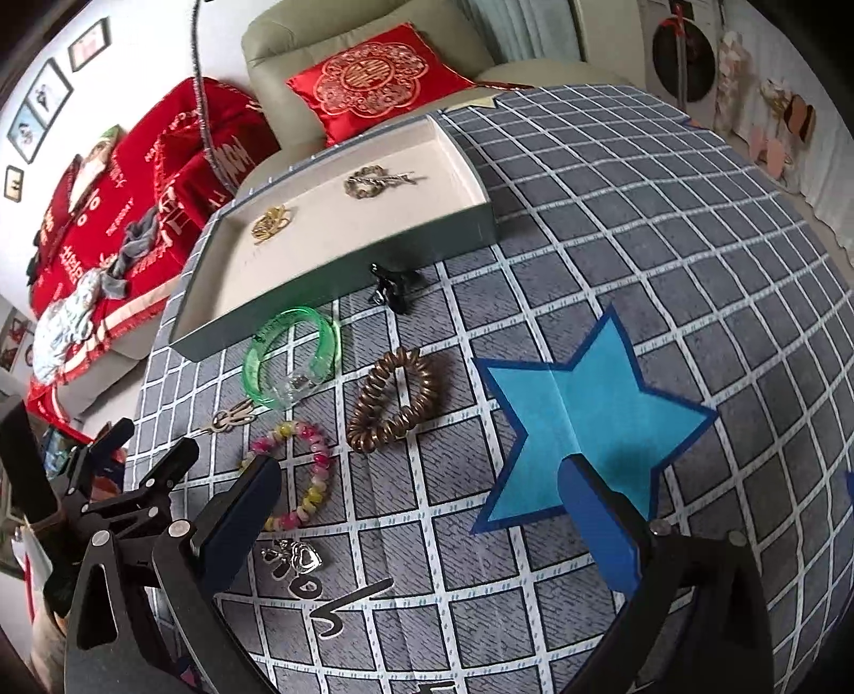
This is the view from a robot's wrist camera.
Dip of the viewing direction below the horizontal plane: 55°
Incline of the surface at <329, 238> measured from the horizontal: 1°
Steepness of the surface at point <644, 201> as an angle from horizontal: 0°
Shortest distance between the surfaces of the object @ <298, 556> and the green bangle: 3 inches
